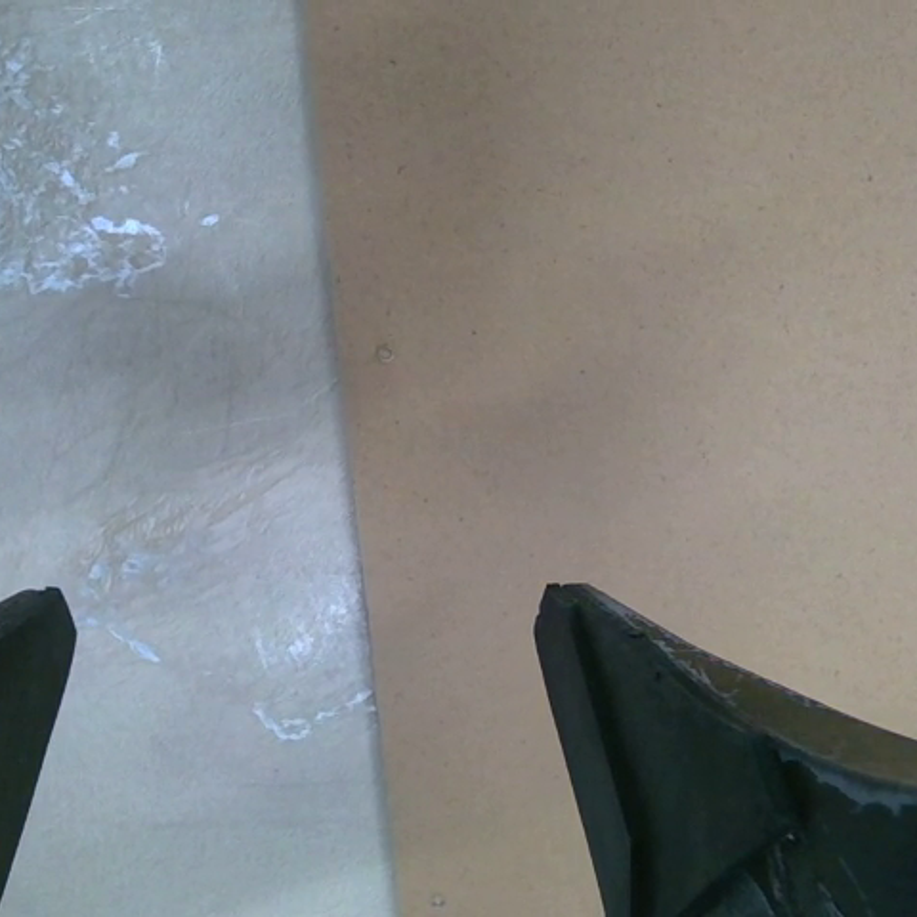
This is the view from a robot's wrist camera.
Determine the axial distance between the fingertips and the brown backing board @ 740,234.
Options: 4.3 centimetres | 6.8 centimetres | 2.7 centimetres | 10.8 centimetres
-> 10.8 centimetres
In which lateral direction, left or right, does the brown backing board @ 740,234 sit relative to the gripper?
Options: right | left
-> right
